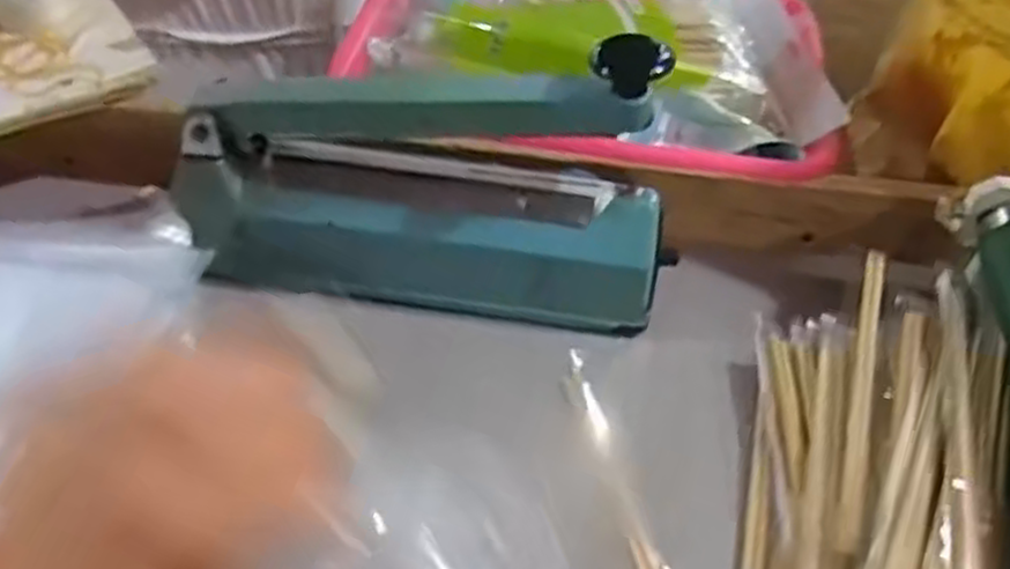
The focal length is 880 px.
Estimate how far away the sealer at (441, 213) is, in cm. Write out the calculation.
Opposite edges: (171, 184), (661, 200)
True size ≈ 29.0 cm
Apparent size = sqrt((661 - 171)^2 + (200 - 184)^2) = 490 px
Distance from the camera = focal length * true size / apparent size = 880 * 29.0 / 490 = 52.1 cm
